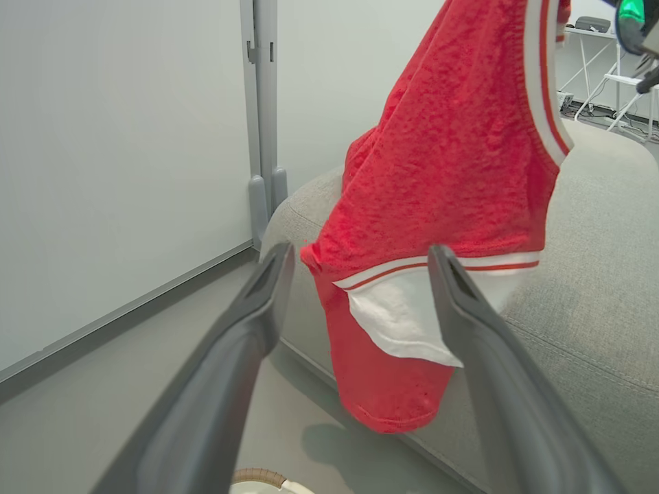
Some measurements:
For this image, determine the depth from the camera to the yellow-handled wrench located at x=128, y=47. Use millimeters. not in view
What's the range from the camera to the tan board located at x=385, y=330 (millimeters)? no tan board in this image
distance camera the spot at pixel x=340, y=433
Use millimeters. 541 millimeters
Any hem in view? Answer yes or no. yes
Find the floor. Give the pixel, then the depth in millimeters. x=83, y=425, 526 millimeters
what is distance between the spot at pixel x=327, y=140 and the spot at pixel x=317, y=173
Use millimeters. 91 millimeters
